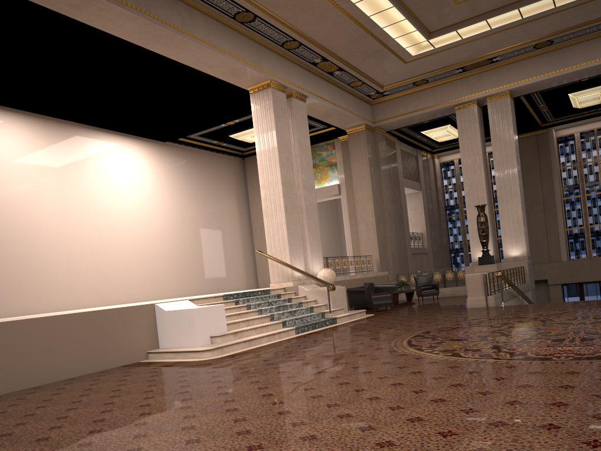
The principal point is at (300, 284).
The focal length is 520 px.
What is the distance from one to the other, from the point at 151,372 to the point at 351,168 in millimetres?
13092

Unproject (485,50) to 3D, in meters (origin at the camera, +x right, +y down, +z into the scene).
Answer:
(5.50, -6.99, 15.40)

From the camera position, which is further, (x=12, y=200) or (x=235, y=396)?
(x=12, y=200)

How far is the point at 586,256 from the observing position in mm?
21983

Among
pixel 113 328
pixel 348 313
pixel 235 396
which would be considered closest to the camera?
pixel 235 396

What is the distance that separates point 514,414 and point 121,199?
14814 millimetres

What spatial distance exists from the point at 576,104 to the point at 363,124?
25.9ft

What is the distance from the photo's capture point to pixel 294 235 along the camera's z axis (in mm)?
13788

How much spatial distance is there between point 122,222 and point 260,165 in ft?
16.9

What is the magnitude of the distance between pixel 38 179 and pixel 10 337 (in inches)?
322

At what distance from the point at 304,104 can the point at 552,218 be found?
13.0 metres

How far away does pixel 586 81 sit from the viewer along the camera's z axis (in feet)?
55.2

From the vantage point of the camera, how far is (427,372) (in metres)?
5.33

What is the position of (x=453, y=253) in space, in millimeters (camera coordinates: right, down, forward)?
(7404, -1490, 24944)

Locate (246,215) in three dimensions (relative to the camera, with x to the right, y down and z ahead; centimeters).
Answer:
(-224, -287, 2133)

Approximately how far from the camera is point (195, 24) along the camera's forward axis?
36.2ft

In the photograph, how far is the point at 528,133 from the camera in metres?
22.2

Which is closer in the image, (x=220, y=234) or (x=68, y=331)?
(x=68, y=331)

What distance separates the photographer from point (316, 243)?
1474 cm

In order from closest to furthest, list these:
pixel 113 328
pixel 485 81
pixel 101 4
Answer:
pixel 113 328 → pixel 101 4 → pixel 485 81

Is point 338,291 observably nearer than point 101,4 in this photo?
No

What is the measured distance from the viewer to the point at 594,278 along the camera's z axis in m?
21.0

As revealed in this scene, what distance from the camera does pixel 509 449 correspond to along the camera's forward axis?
2.91 metres
